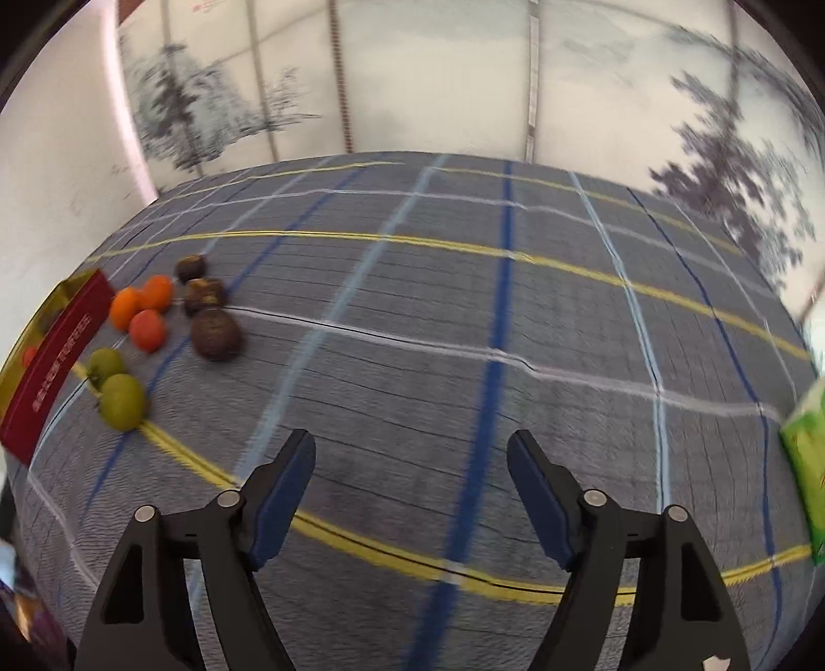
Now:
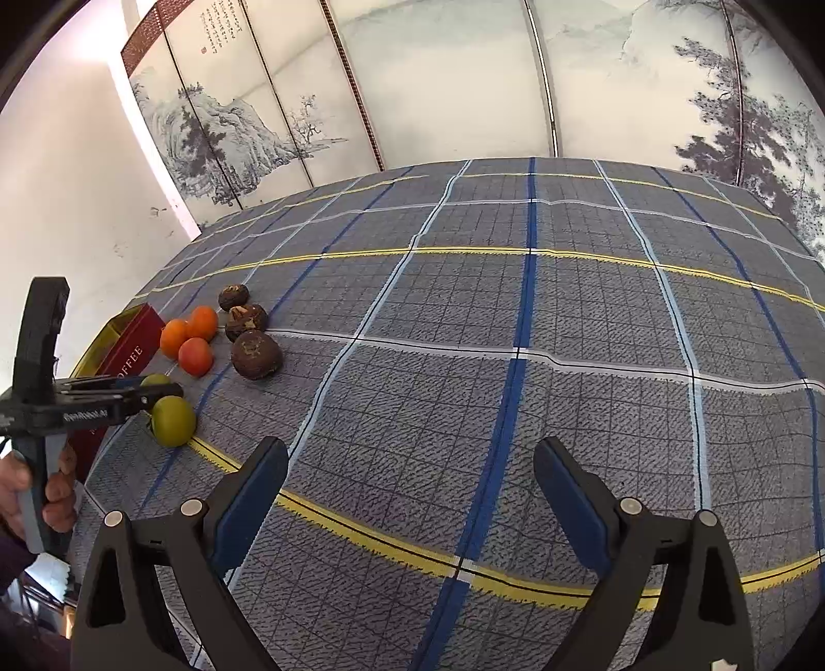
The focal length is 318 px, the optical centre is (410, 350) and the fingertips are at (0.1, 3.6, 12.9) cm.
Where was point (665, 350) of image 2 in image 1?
[633, 365]
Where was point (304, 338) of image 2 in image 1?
[268, 320]
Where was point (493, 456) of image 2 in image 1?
[472, 457]
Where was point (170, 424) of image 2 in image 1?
[121, 405]
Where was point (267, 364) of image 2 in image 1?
[227, 345]
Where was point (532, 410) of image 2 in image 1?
[508, 413]
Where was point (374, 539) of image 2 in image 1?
[352, 541]
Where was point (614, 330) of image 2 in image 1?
[586, 341]
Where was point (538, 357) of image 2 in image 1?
[513, 361]
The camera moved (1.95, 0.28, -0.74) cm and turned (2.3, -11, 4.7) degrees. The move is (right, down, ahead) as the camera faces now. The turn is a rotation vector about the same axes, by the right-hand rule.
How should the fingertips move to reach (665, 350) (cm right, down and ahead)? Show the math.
Match in image 1: (633, 365)
Lens distortion: too large to triangulate
Estimated depth ~ 13.7 cm
Right of the camera ~ 14.4 cm
Down from the camera ~ 0.0 cm
Offset = (right, down, depth) - fingertips = (14.4, 0.0, 13.7) - (0.1, 3.6, 12.9) = (14.3, -3.6, 0.8) cm
Would closing now pinch that exact spot? no
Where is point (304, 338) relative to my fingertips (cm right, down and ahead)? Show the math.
Match in image 1: (268, 320)
Lens distortion: too large to triangulate
Estimated depth ~ 22.4 cm
Right of the camera ~ -7.8 cm
Down from the camera ~ -0.9 cm
Offset = (right, down, depth) - fingertips = (-7.8, -0.9, 22.4) - (0.1, 3.6, 12.9) = (-7.9, -4.5, 9.5) cm
Would closing now pinch that exact spot? no
